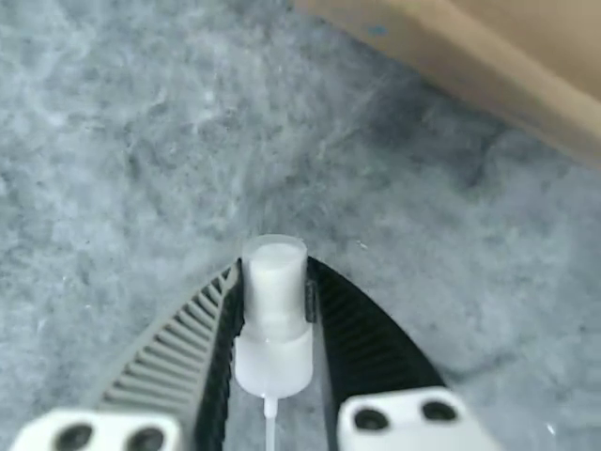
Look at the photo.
Prompt: Need depth of the point at (483, 212) from the camera. Reply in plain English.
Response: From where the picture was taken, the point at (483, 212) is about 14.4 cm away.

Prompt: Which would the camera see as farther away: the point at (562, 412) or the point at (434, 113)? Reply in plain English.
Response: In this photo, of the point at (562, 412) and the point at (434, 113), the more distant one is the point at (562, 412).

Prompt: What distance is the point at (277, 373) from the camera at? Reply in plain English.
Response: The image puts the point at (277, 373) at a depth of 13.3 cm.

Prompt: How far from the point at (562, 412) is the point at (483, 212)? Reply in plain English.
Response: Going straight from the point at (483, 212) to the point at (562, 412) covers 10.4 cm.

Prompt: Which is at less depth: the point at (86, 74) or the point at (354, 417)? Reply in plain English.
Response: Comparing how far the point at (86, 74) and the point at (354, 417) are from the camera, the nearer is the point at (354, 417).

Prompt: The point at (213, 18): less than 7 cm from camera? (Y/N)
Response: N

Prompt: Distance of the point at (213, 18) relative to the point at (354, 417)? Reply in plain English.
Response: In the real scene, the point at (354, 417) and the point at (213, 18) are separated by 10.8 cm, point to point.

Prompt: How far apart, point to point, are the point at (277, 373) and the point at (434, 113)? Reply in plain English.
Response: In the real scene, the point at (277, 373) and the point at (434, 113) are separated by 9.4 cm, point to point.

